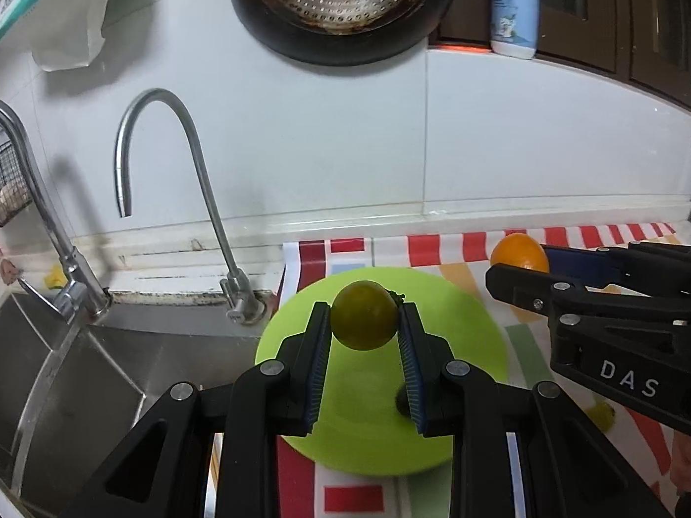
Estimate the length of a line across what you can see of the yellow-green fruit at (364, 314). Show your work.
Actual size ≈ 2.8 cm
Endpoints: (362, 350), (366, 280)
Size in the image = √((366 - 362)² + (350 - 280)²) = 70 px
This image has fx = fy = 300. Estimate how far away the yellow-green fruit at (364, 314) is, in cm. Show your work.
Depth = focal length · actual size / size in the image = 300 · 2.8 / 70 = 12.0 cm
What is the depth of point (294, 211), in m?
0.369
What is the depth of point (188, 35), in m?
0.236
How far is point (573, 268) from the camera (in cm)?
13.0
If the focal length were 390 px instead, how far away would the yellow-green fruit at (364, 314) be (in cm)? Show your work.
Depth = focal length · actual size / size in the image = 390 · 2.8 / 70 = 15.6 cm
